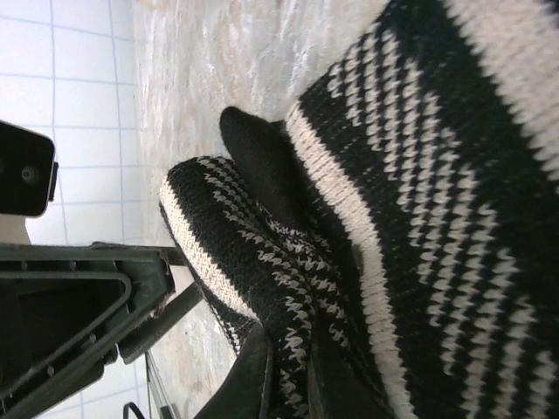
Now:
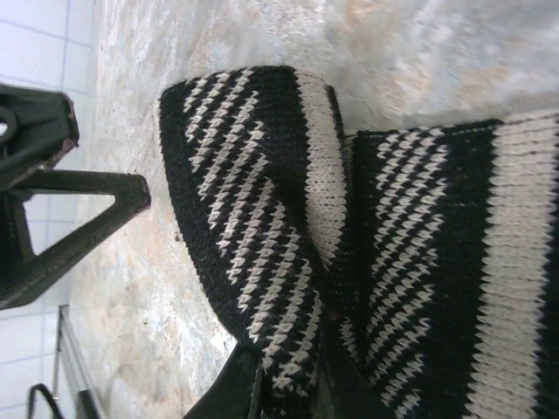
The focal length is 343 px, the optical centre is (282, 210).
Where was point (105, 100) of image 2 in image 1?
[147, 169]
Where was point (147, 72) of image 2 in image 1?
[163, 144]
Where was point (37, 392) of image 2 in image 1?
[129, 408]
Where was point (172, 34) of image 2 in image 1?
[170, 114]
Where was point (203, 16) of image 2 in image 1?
[181, 100]
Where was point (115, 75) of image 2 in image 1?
[149, 148]
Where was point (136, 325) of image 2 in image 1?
[182, 336]
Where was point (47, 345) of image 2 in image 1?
[139, 377]
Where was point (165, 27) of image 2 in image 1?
[167, 110]
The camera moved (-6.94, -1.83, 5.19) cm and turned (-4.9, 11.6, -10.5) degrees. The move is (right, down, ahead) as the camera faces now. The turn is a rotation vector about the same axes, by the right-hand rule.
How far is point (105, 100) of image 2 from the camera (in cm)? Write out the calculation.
Match in image 1: (147, 169)
Lens distortion: small
Corrected for the turn = (147, 169) rotated by (4.9, -11.6, 10.5) degrees = (70, 99)
Shift in x = 70 − 105 = -35 px
Pixels from centre = 70 − 282 = -212 px
Depth = (focal length × move right − pixels from centre × move ahead) / shift = (343 × (-6.94) − (-212) × 5.19) / (-35) = (-2380.42 − (-1100.28)) / (-35) = -1280.14 / (-35) = 36.6 cm
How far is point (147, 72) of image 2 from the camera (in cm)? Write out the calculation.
Match in image 1: (163, 144)
Lens distortion: small
Corrected for the turn = (163, 144) rotated by (4.9, -11.6, 10.5) degrees = (94, 75)
Shift in x = 94 − 147 = -53 px
Pixels from centre = 94 − 282 = -188 px
Depth = (focal length × move right − pixels from centre × move ahead) / shift = (343 × (-6.94) − (-188) × 5.19) / (-53) = (-2380.42 − (-975.72)) / (-53) = -1404.7 / (-53) = 26.5 cm
